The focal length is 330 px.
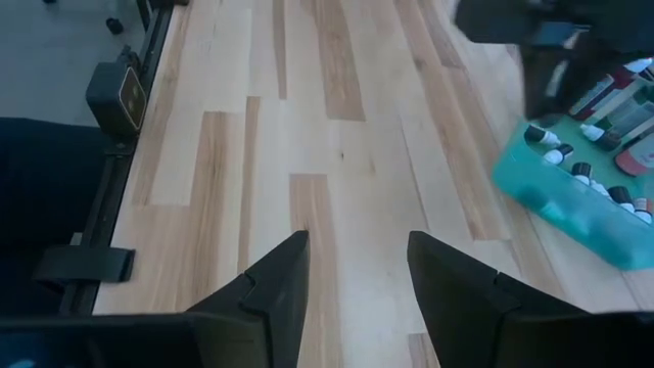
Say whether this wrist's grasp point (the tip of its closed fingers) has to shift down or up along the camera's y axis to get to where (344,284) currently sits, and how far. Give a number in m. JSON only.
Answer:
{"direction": "down", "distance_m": 0.063}

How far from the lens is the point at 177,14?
41.8 cm

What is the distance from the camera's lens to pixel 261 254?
0.278 metres

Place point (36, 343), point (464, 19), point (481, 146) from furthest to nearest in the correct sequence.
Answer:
point (481, 146)
point (464, 19)
point (36, 343)

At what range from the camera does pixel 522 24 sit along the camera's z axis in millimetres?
230

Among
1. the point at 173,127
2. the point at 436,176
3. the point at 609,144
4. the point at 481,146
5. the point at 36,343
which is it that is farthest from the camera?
the point at 609,144

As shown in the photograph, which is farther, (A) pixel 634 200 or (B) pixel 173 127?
(A) pixel 634 200

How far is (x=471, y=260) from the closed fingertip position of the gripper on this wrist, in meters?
0.037

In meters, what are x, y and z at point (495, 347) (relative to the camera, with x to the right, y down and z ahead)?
(0.031, 0.030, 0.061)

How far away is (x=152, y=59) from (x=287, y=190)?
0.223 metres

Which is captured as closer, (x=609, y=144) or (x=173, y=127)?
(x=173, y=127)

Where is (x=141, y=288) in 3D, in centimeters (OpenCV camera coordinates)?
(-13.9, 7.6, 24.6)

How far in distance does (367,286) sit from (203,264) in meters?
0.135

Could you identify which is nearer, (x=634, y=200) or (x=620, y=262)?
(x=620, y=262)

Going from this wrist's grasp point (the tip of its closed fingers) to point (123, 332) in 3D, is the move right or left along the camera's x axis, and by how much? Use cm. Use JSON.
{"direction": "left", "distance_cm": 3.2}

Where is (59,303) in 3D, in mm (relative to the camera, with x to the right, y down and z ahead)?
(-192, 83, 235)

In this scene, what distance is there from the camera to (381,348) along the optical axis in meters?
0.256

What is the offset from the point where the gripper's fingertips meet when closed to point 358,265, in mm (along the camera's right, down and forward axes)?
(15, 50, 179)

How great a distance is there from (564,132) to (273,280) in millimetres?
502

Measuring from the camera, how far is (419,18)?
1.719 ft

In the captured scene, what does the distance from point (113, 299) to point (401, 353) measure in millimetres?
219

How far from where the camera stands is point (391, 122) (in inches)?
15.32

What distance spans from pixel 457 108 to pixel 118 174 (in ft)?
1.265

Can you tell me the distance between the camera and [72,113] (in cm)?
123.9

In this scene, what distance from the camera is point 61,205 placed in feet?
0.877

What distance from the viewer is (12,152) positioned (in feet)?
0.928

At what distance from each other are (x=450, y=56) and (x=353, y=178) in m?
0.281
